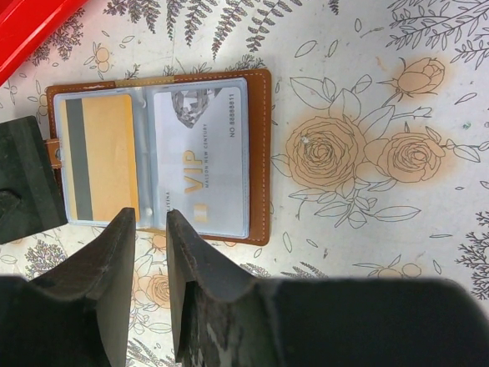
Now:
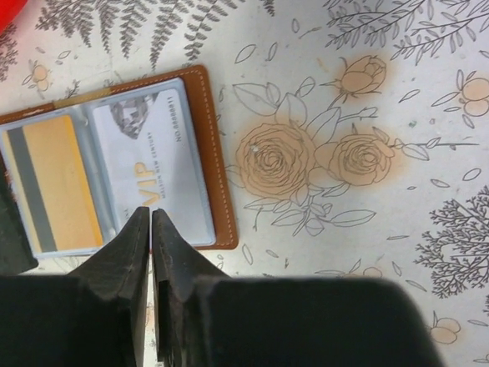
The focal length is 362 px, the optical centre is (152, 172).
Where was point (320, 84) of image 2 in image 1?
[376, 82]
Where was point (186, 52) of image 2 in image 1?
[247, 44]
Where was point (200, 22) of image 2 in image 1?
[265, 16]
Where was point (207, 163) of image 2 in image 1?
[258, 150]
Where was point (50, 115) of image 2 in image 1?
[111, 92]
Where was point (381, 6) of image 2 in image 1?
[446, 10]
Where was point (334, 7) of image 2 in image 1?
[398, 10]
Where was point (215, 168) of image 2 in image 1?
[265, 155]
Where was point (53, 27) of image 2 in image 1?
[121, 12]
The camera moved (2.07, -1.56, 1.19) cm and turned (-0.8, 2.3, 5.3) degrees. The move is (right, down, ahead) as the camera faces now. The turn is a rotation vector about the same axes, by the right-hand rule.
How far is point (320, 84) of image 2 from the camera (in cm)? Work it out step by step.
Match in image 1: (376, 82)
Lens distortion: small
With the camera's turn undone = (376, 82) rotated by (0.8, -2.3, -5.3) degrees = (348, 59)
Parallax in x = 348 - 320 = 28 px
Pixels from centre = 348 - 152 = 196 px
Depth = (focal length × move right - pixels from centre × move ahead) / parallax = (362 × 2.07 - 196 × 1.19) / 28 = (749.34 - 233.24) / 28 = 516.1 / 28 = 18.4 cm
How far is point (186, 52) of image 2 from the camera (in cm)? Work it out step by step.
Match in image 1: (247, 44)
Lens distortion: small
With the camera's turn undone = (247, 44) rotated by (0.8, -2.3, -5.3) degrees = (220, 32)
Parallax in x = 220 - 186 = 34 px
Pixels from centre = 220 - 152 = 68 px
Depth = (focal length × move right - pixels from centre × move ahead) / parallax = (362 × 2.07 - 68 × 1.19) / 34 = (749.34 - 80.92) / 34 = 668.42 / 34 = 19.7 cm
